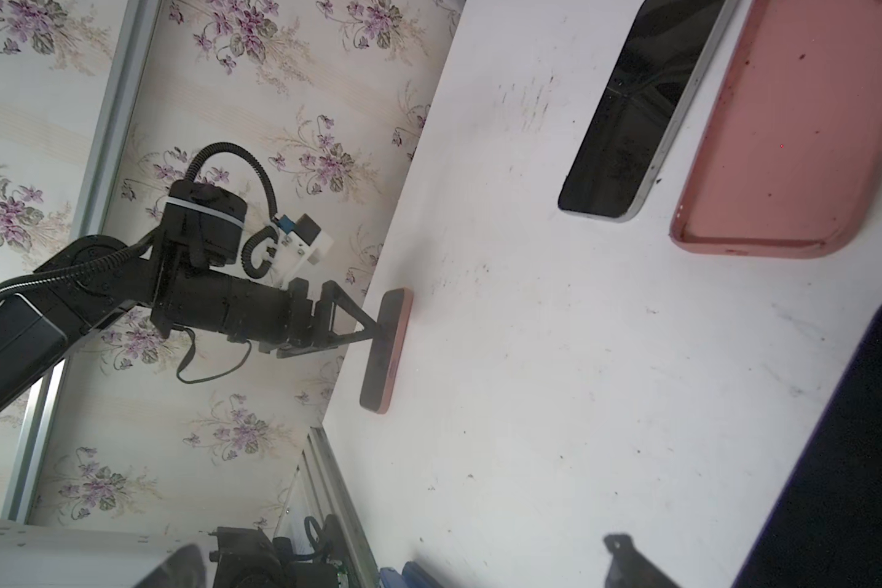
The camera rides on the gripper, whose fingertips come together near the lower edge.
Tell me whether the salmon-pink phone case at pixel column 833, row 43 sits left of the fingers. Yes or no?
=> No
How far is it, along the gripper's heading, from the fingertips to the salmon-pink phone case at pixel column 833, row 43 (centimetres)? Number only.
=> 16.2
